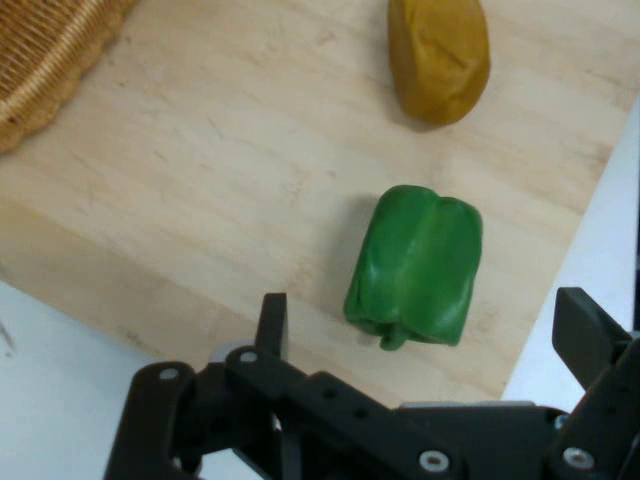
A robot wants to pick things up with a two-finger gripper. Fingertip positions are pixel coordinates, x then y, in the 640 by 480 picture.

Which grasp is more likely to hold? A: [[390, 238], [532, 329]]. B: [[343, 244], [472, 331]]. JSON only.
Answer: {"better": "B", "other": "finger_hits_object"}

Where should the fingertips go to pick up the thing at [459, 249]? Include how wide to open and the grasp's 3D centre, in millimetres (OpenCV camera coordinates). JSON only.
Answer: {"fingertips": [[337, 254], [484, 292]], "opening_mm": 82, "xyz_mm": [49, 19, 329]}

